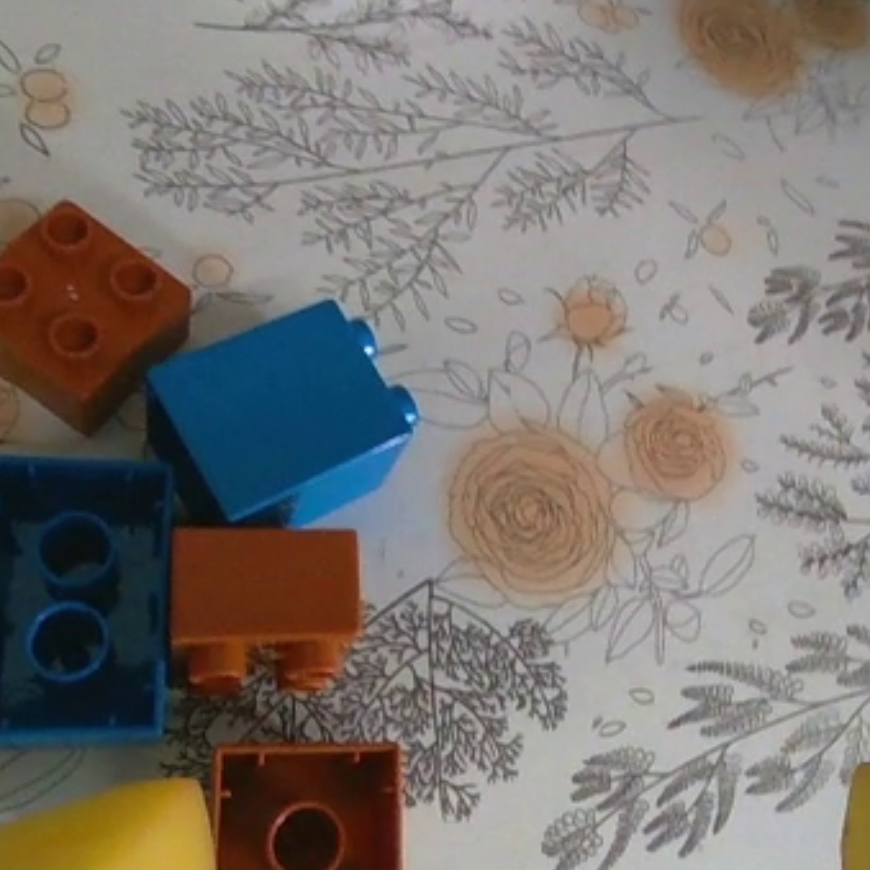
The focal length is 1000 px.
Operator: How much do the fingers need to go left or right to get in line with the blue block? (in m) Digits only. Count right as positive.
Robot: -0.043
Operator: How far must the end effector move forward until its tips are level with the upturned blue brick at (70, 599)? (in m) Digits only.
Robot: 0.076
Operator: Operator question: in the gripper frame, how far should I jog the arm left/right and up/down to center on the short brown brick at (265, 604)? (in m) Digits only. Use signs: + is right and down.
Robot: (-0.043, 0.024)
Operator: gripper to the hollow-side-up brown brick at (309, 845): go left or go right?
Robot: left
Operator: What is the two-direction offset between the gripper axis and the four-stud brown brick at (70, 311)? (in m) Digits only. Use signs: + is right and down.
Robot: (-0.085, -0.014)
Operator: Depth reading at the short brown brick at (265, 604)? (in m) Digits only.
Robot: 0.168
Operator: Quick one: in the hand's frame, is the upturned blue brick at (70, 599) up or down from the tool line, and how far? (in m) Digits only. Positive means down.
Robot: 0.026
